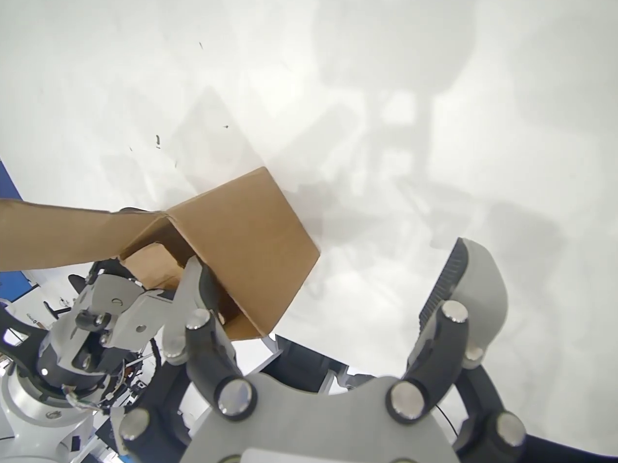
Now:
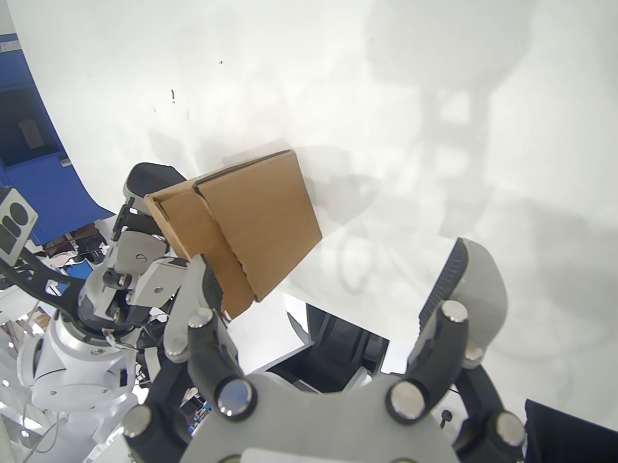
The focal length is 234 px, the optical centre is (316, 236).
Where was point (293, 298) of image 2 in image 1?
hidden
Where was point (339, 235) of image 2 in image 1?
[342, 298]
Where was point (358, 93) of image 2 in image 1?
[380, 193]
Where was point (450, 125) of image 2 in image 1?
[462, 235]
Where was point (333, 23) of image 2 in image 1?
[363, 127]
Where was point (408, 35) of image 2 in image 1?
[438, 158]
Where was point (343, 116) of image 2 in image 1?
[361, 207]
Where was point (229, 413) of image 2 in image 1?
on the gripper
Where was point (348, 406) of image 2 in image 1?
on the gripper
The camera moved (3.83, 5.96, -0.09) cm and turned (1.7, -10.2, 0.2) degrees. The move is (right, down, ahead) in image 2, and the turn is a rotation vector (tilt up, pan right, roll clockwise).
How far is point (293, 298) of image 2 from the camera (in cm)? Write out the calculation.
Same point in image 1: hidden, so can't triangulate
Estimated depth ≈ 92.9 cm
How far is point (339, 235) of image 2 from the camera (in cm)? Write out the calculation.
Same point in image 1: (342, 298)
Lens distortion: small
Without the rotation = (342, 298) rotated by (-1.7, 10.2, -0.2) degrees = (386, 308)
Shift in y = 308 − 235 = 73 px
Pixels from centre = 308 − 236 = 72 px
Depth = (focal length × move down − pixels from centre × move ahead) / shift = (234 × 5.96 − 72 × (-0.09)) / 73 = (1394.64 − (-6.48)) / 73 = 1401.12 / 73 = 19.2 cm
